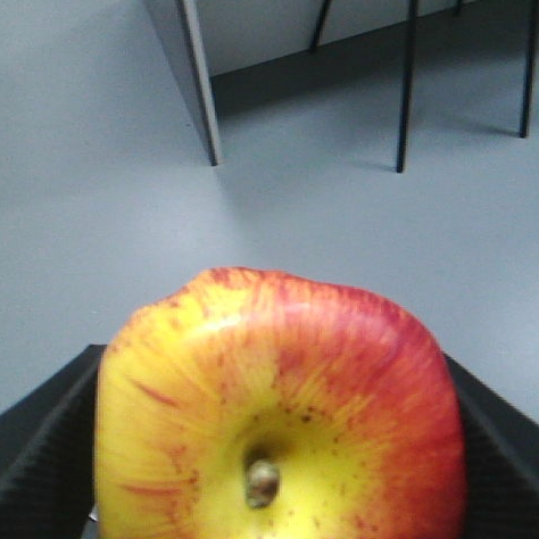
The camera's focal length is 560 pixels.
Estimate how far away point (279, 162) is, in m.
1.500
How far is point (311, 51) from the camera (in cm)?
173.0
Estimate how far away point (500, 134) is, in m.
1.526
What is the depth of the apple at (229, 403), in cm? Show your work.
Actual span ≈ 5.7 cm
Endpoints: (97, 403), (457, 403)
Apparent span = 457 - 97 = 360 px
Distance = focal length · actual span / apparent span = 560 · 5.7 / 360 = 8.9 cm
